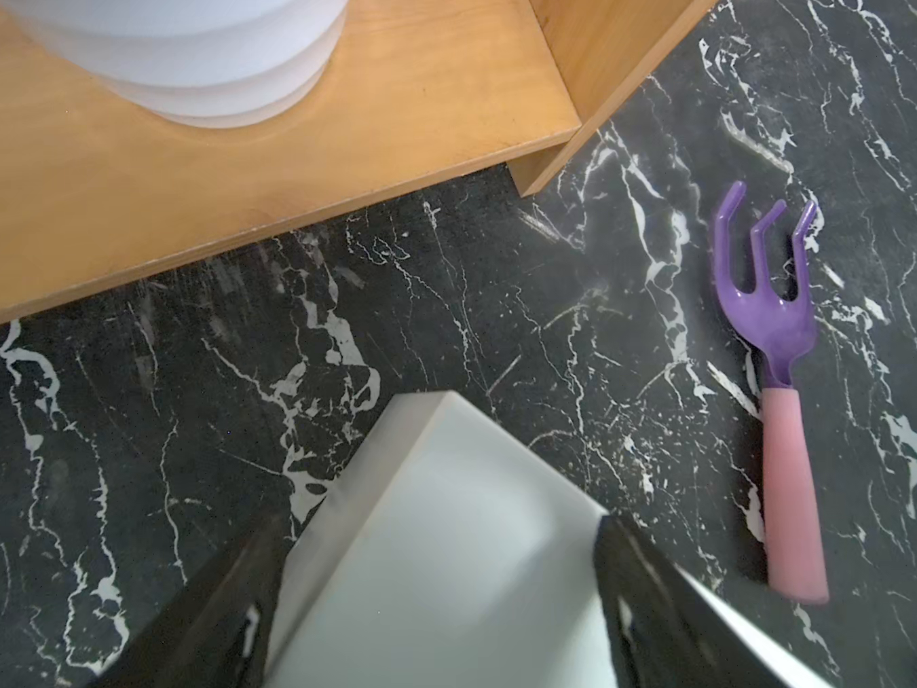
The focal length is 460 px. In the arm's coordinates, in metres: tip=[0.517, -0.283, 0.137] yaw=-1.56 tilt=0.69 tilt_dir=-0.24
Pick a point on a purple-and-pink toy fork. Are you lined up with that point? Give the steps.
Purple-and-pink toy fork: at (775, 322)
Where the gripper would land if lowered vertically: (442, 542)
Offset right in the picture ≈ 0.225 m
Offset up in the picture ≈ 0.063 m
Picture right, in the arm's axes = (cos(yaw), sin(yaw)) = (cos(-1.56), sin(-1.56)) = (0.011, -1.000)
Picture up, in the arm's axes = (-sin(yaw), cos(yaw)) = (1.000, 0.011)
Move = offset right × picture right + offset up × picture up = 0.225 × (0.011, -1.000) + 0.063 × (1.000, 0.011) = (0.065, -0.224) m
Target = tip + move = (0.517, -0.283) + (0.065, -0.224) = (0.582, -0.507) m
Length of the move = √(0.065² + (-0.224)²) = 0.233 m
Lined up (within 0.02 m)? 0.233 ≥ 0.02, so no
